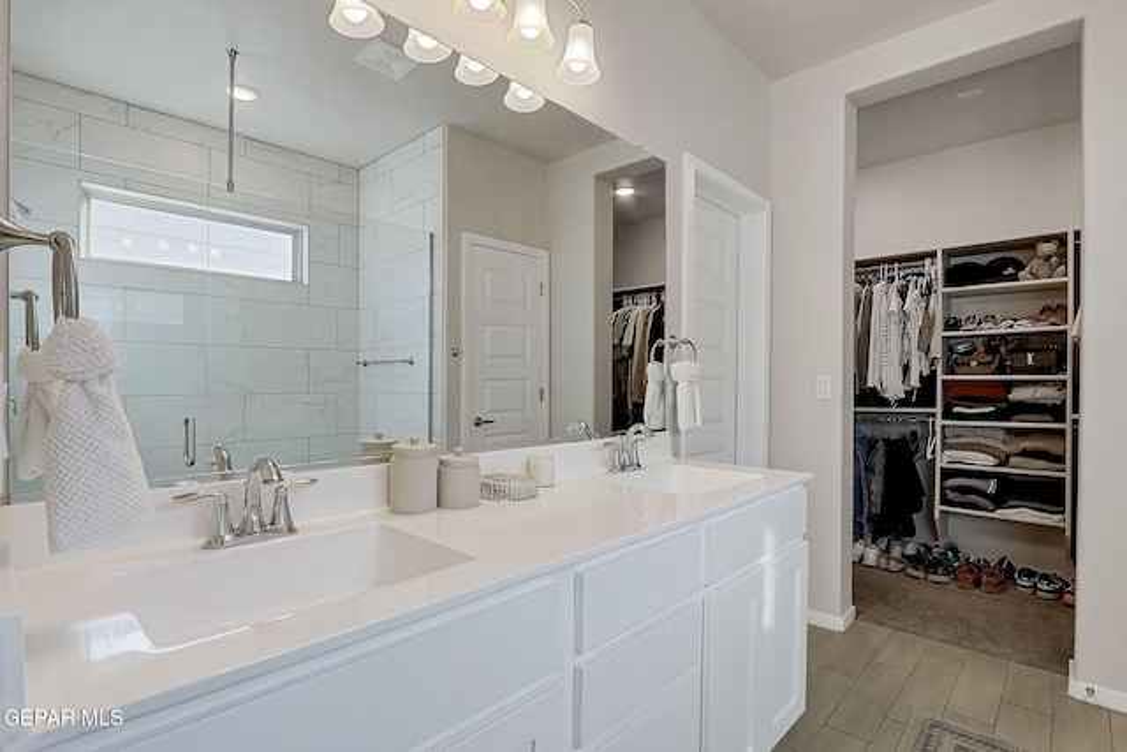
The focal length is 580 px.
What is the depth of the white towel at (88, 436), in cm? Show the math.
Endpoints: (82, 318), (102, 542)
Physical size ≈ 24.2 cm
Apparent size = √((102 − 82)² + (542 − 318)²) = 225 px
Depth = focal length × physical size / apparent size = 580 × 24.2 / 225 = 62.4 cm
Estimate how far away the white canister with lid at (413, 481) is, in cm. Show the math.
Endpoints: (414, 439), (411, 515)
Physical size ≈ 17.0 cm
Apparent size = √((414 − 411)² + (515 − 439)²) = 76 px
Depth = focal length × physical size / apparent size = 580 × 17.0 / 76 = 129.7 cm
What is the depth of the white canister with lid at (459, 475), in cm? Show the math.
Endpoints: (459, 448), (459, 509)
Physical size ≈ 14.2 cm
Apparent size = 509 − 448 = 61 px
Depth = focal length × physical size / apparent size = 580 × 14.2 / 61 = 135.0 cm
